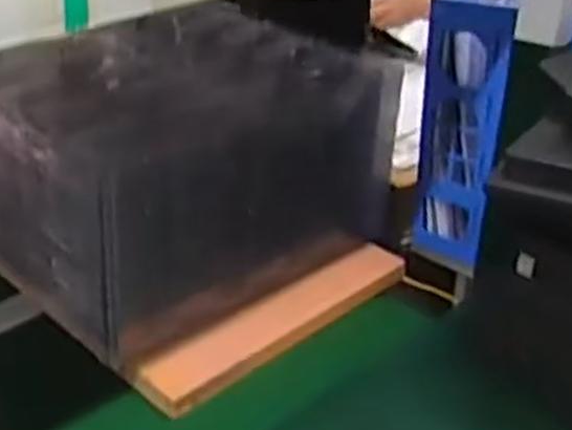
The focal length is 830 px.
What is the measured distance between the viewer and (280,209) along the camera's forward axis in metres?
0.883

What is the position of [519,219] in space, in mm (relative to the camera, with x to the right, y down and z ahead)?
(206, 3, 789)

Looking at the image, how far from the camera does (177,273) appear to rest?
2.655 feet

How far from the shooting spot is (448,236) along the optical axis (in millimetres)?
1072

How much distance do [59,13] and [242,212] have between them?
432 mm

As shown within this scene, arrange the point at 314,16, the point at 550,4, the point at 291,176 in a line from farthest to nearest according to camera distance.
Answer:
the point at 314,16, the point at 291,176, the point at 550,4

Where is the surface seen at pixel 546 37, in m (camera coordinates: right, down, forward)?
(0.240, -0.167, 0.812)

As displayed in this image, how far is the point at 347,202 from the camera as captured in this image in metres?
0.996

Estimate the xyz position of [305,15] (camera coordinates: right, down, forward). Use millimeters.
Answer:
(26, -278, 1157)

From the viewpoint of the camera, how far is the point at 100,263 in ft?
2.449

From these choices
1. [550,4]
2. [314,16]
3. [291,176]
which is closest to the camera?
[550,4]

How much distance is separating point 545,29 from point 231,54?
12.77 inches

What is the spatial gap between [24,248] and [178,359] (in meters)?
0.214

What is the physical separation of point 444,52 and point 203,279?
1.264 feet

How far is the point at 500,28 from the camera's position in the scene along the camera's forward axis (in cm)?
91.0

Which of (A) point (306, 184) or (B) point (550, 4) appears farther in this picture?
(A) point (306, 184)

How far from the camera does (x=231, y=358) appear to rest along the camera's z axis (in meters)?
0.794

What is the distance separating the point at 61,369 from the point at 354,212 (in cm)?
40.2

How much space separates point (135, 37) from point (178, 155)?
60.2 cm

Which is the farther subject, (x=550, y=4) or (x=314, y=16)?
(x=314, y=16)

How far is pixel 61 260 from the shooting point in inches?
31.45

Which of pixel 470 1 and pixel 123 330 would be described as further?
pixel 470 1

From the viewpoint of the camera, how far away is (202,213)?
31.68 inches
